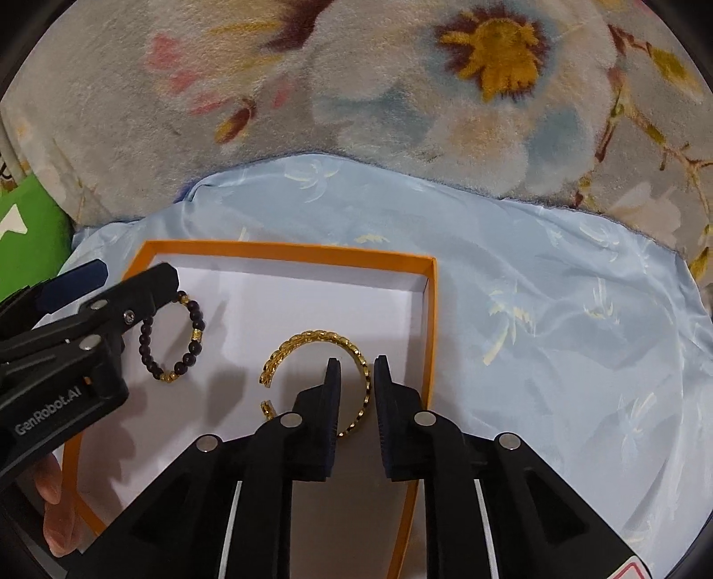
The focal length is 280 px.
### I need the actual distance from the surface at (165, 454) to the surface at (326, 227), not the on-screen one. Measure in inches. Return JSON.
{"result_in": 7}

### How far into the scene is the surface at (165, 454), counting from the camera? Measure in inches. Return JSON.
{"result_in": 5}

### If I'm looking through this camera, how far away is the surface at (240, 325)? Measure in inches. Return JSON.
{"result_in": 6}

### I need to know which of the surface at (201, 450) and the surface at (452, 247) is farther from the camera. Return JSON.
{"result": "surface at (452, 247)"}

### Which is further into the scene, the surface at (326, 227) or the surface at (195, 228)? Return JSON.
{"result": "surface at (195, 228)"}

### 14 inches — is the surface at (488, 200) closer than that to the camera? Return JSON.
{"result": true}

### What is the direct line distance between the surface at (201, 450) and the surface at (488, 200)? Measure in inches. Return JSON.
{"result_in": 8}

